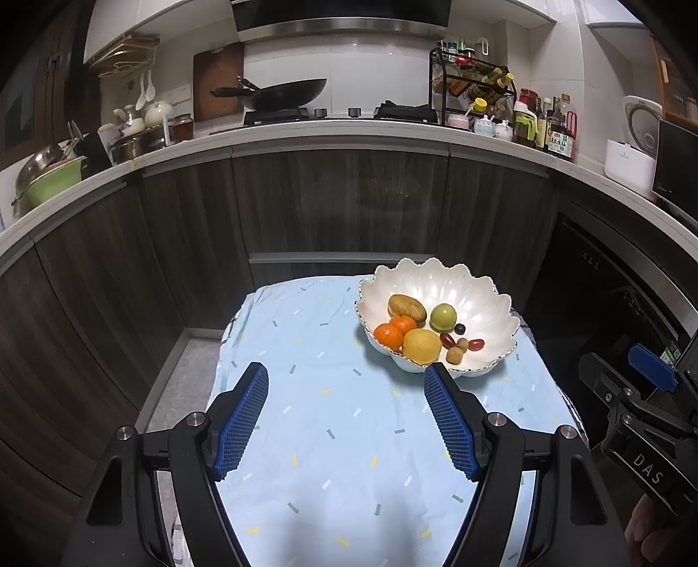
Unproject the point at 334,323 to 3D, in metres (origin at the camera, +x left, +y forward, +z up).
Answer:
(0.020, 0.478, -0.047)

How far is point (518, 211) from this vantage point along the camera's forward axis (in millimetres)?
674

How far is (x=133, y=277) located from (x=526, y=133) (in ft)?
4.715

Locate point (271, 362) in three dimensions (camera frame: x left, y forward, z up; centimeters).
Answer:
(11.6, 40.0, -10.3)

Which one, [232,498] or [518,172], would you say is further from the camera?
[518,172]

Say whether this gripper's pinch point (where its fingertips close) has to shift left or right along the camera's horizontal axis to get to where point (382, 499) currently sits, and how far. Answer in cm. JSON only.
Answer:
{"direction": "right", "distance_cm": 4.2}

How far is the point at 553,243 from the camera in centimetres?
65.4

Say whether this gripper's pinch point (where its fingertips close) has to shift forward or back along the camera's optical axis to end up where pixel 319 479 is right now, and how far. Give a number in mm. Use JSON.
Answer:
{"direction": "forward", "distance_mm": 129}

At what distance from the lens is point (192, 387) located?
34.65 inches

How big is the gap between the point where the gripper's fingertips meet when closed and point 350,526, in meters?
0.227

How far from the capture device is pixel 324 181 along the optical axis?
65.9 cm

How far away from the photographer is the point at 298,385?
370mm

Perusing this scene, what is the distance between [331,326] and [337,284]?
13.3 cm

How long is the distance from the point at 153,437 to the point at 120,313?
2.741ft

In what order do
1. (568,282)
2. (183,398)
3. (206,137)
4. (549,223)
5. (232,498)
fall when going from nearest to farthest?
1. (232,498)
2. (206,137)
3. (568,282)
4. (549,223)
5. (183,398)

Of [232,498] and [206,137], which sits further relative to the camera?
[206,137]

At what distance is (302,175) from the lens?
2.128 ft

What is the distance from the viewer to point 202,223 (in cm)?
72.6

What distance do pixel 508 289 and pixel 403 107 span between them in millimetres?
737

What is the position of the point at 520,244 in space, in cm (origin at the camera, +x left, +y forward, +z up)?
(-57.8, 73.9, 17.4)

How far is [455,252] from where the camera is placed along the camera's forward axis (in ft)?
2.546

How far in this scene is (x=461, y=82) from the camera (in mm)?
725

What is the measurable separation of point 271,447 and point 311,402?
86 mm

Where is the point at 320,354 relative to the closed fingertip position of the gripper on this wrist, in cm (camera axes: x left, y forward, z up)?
(4.0, 28.9, -5.7)

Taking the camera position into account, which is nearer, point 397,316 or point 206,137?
point 397,316

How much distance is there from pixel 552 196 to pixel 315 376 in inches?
33.99

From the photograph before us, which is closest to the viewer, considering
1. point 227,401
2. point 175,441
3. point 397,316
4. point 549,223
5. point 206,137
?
point 175,441
